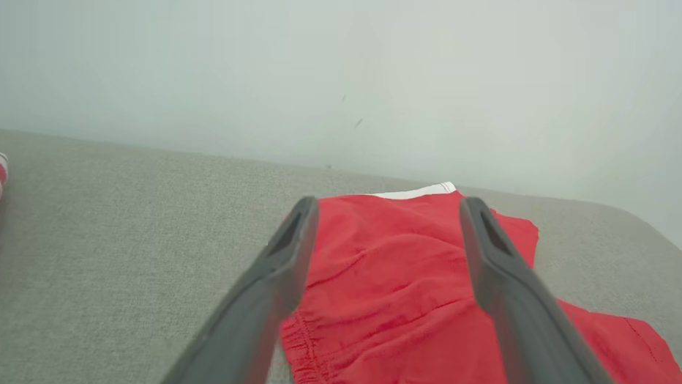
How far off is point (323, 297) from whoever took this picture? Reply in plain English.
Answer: Point (323, 297) sits about 9.0 inches away.
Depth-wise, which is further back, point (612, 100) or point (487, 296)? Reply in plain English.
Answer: Point (612, 100), by depth.
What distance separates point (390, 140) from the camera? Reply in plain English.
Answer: Roughly 23.6 inches.
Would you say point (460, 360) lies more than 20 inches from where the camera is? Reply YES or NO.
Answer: NO
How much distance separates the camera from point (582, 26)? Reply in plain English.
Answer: Roughly 20.5 inches from the viewpoint.
